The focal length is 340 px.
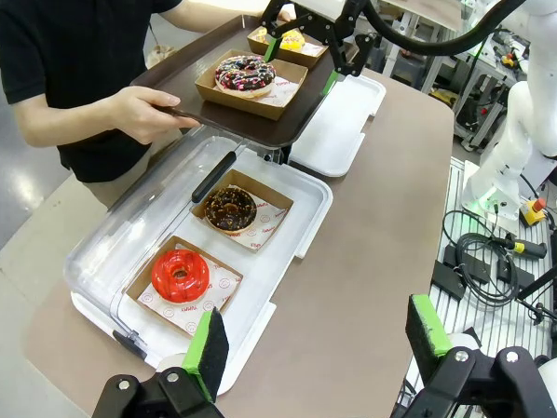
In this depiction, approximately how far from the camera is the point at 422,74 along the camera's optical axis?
2.331 metres

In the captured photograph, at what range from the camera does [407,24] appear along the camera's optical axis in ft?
6.334

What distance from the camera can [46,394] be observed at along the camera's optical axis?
1.049m

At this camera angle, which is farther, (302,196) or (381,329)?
(302,196)

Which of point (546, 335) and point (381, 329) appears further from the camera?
point (546, 335)

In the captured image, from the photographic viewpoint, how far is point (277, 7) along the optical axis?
14.77 inches

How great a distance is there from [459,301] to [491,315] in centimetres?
10.9

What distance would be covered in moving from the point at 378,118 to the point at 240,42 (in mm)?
441

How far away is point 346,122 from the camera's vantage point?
83.7cm

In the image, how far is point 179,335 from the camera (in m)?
0.479

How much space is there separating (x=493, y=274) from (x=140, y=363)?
34.80 inches

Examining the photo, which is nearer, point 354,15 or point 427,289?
point 354,15

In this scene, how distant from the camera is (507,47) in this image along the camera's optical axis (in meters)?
1.985

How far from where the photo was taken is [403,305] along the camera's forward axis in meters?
0.567

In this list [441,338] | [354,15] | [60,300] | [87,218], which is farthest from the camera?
[87,218]

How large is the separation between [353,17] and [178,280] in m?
0.443

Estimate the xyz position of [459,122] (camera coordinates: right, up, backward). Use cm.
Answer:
(143.8, 69.4, -235.7)

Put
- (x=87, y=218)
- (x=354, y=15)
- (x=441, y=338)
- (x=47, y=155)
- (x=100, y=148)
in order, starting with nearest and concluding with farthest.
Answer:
(x=441, y=338) → (x=354, y=15) → (x=100, y=148) → (x=87, y=218) → (x=47, y=155)

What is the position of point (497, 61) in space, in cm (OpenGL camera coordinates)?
(154.9, 105.1, -186.9)

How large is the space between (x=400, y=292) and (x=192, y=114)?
469 mm

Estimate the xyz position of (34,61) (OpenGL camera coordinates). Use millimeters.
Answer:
(-402, 242, -413)

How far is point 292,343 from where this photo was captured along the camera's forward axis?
505mm

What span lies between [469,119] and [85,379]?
2.850 meters
